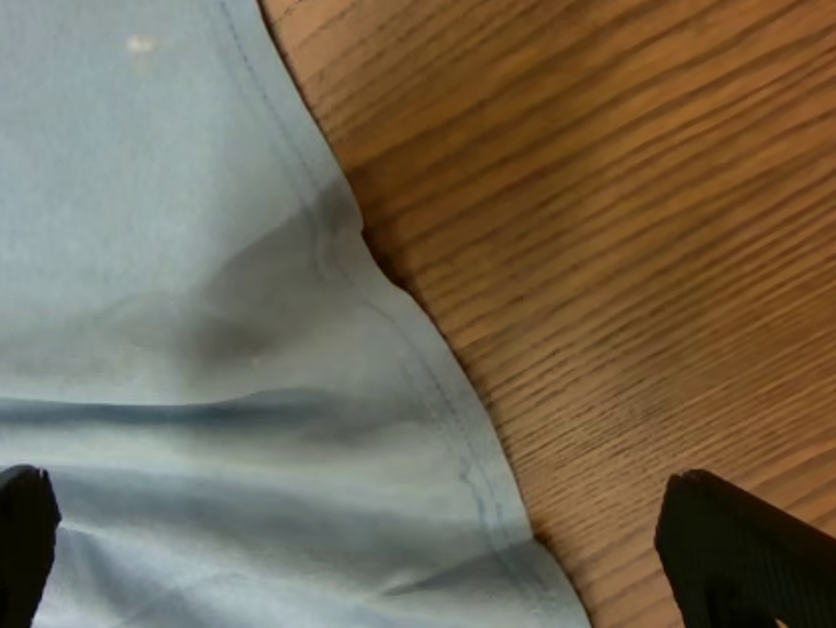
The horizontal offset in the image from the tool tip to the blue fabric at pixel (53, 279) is 0.097m left.
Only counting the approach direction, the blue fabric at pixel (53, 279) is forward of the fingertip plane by 0.112m.
